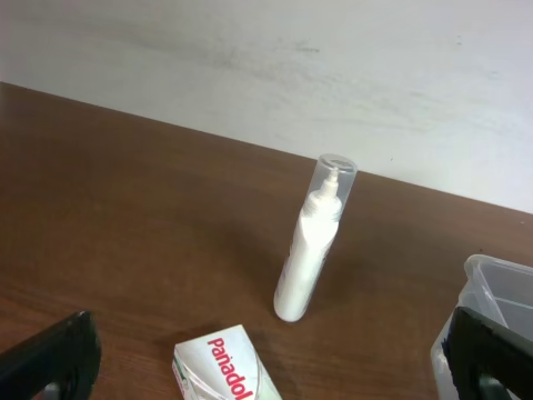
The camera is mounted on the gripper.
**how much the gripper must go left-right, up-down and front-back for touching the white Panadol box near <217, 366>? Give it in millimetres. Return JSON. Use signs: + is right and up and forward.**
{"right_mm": -38, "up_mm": -124, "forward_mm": 89}

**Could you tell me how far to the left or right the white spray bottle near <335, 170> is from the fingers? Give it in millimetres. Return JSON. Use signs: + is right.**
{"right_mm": 42}

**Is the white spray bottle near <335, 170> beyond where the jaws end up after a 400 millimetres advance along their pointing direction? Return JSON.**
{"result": false}

